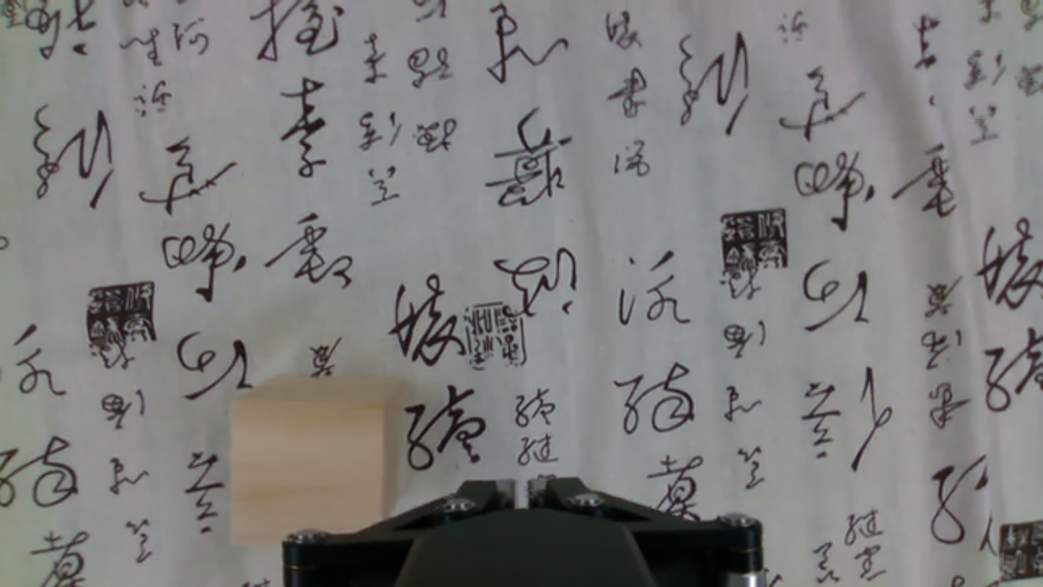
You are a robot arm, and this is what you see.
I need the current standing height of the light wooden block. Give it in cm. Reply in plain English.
I'd say 5.7 centimetres.

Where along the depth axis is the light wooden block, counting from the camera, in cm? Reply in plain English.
Roughly 29.8 centimetres from the viewpoint.

